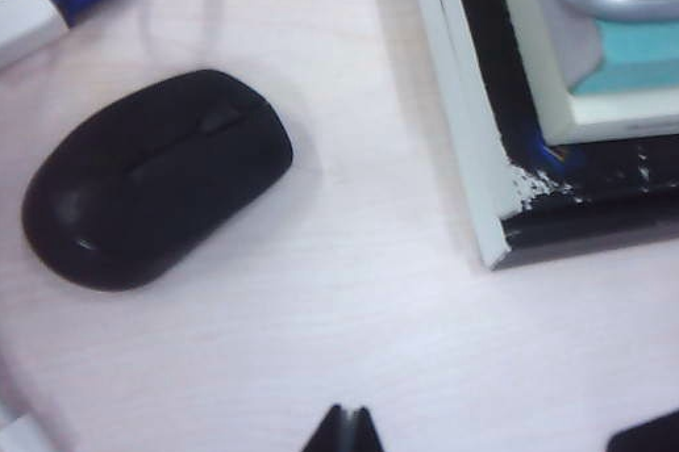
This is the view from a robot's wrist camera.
What is the full left/right, up/down, forward/back move of the jaws toward the white power strip, in centimeters? 14.4 to the left / 1.9 up / 17.0 forward
From the wrist camera, does the black mouse show up left or right of the gripper? left
In the approach direction, what's the distance between the fingertips and the black mouse, in centimeters? Number only. 12.2
